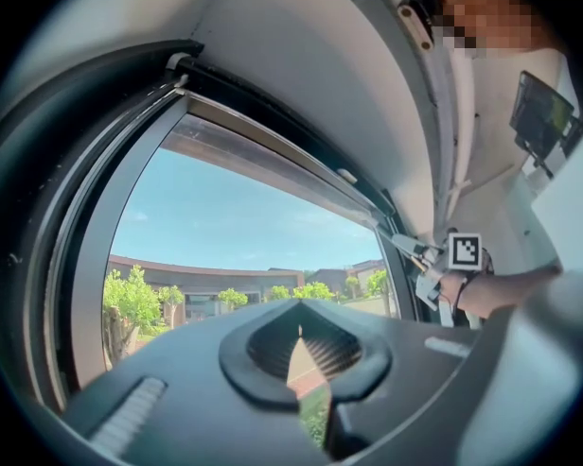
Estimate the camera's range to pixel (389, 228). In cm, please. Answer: 56.2
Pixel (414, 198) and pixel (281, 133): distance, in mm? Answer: 906
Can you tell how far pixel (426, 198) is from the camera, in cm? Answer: 70.2
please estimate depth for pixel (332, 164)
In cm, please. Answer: 28.4
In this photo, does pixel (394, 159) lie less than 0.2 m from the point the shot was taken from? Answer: no
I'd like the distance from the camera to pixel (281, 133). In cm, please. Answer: 20.1
